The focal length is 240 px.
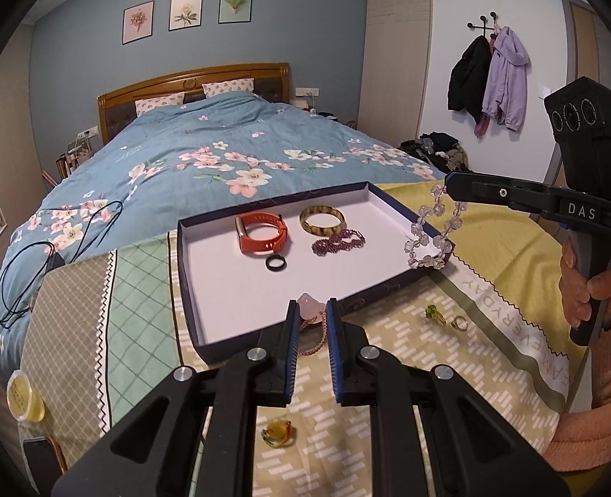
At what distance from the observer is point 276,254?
0.897 ft

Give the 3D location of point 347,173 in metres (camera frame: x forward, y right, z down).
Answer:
(0.684, 0.124, -0.220)

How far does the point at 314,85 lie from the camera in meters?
2.065

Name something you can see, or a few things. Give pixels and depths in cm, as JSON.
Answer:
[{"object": "dark-blue tray", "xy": [186, 291], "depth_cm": 20.0}, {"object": "yellow-green patterned cloth", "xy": [348, 444], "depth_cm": 12.8}]

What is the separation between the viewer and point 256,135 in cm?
105.0

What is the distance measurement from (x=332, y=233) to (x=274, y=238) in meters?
0.079

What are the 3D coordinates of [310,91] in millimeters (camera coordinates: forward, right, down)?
(2085, 41, -1583)

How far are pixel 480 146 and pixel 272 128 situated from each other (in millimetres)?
1416

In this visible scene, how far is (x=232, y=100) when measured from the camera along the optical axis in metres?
1.545

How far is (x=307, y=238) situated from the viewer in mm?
307

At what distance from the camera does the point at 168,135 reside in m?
0.919

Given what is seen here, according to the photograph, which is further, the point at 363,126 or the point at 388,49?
the point at 363,126

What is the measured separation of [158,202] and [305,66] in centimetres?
222.7

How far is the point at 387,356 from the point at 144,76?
8.071 feet

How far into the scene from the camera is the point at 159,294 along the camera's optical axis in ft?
0.734

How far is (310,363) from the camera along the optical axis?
181mm

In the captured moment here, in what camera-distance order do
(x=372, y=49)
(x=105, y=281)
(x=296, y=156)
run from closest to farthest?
(x=105, y=281) → (x=296, y=156) → (x=372, y=49)

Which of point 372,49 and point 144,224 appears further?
point 372,49
